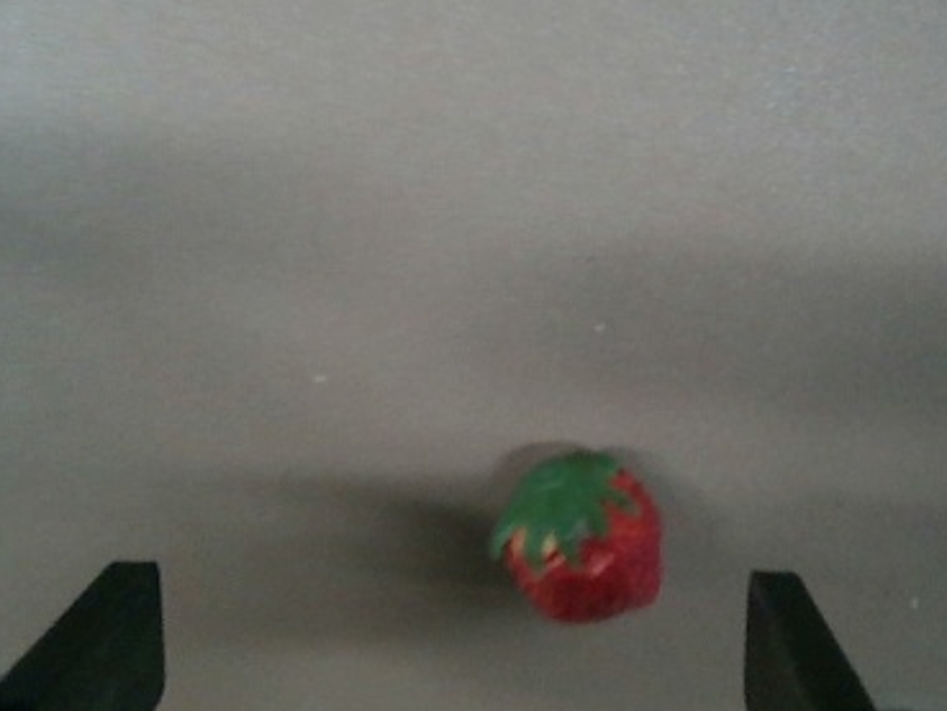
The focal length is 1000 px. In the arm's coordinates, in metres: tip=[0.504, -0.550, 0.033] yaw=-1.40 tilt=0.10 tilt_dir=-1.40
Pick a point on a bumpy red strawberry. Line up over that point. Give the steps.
Bumpy red strawberry: pixel (576, 535)
Where the gripper would land: (449, 536)
Offset right in the picture ≈ 0.023 m
Offset up in the picture ≈ 0.006 m
Picture right, in the arm's axes = (cos(yaw), sin(yaw)) = (cos(-1.40), sin(-1.40)) = (0.170, -0.985)
Picture up, in the arm's axes = (-sin(yaw), cos(yaw)) = (0.985, 0.170)
Move = offset right × picture right + offset up × picture up = 0.023 × (0.170, -0.985) + 0.006 × (0.985, 0.170) = (0.010, -0.022) m
New position = tip + move = (0.504, -0.550) + (0.010, -0.022) = (0.514, -0.572) m
Length of the move = √(0.010² + (-0.022)²) = 0.024 m
Lined up before moving (within 0.02 m)? 0.024 ≥ 0.02, so no
